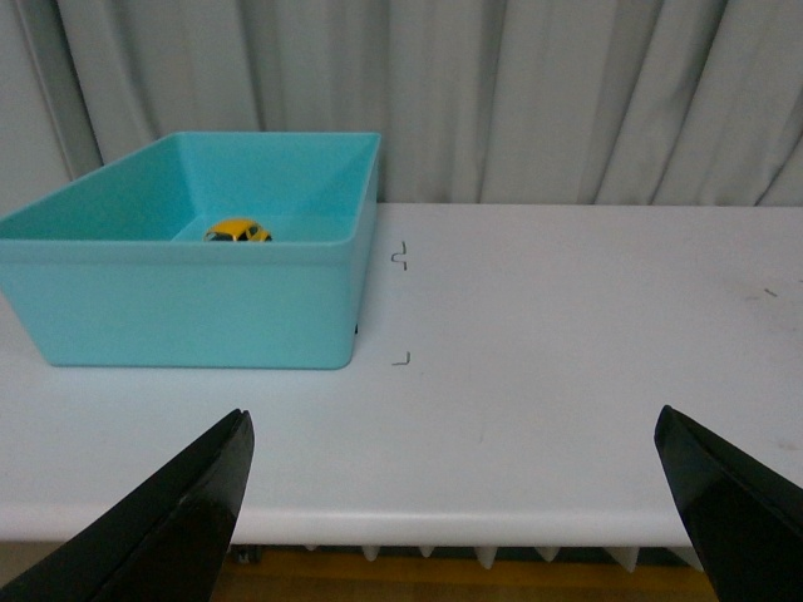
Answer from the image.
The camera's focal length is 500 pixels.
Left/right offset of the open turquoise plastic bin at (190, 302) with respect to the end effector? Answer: Maybe 5.9 inches to the left.
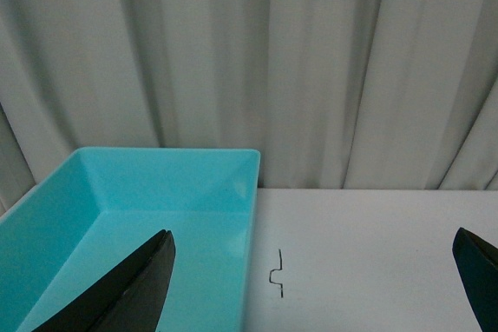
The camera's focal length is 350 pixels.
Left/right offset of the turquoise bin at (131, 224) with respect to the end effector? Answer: Maybe 8.2 inches to the left.
